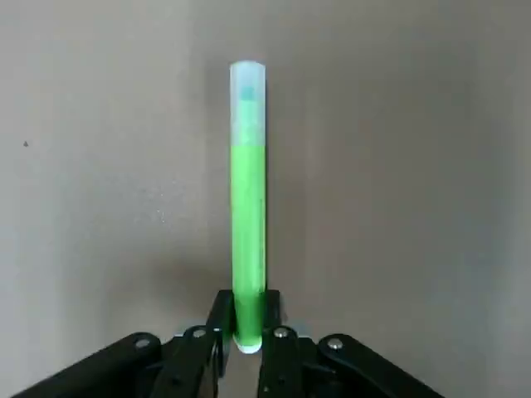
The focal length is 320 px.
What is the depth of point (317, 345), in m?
0.109
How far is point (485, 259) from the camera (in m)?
0.162
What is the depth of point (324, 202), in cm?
15.5
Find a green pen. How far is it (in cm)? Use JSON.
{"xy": [247, 207], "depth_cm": 13.8}
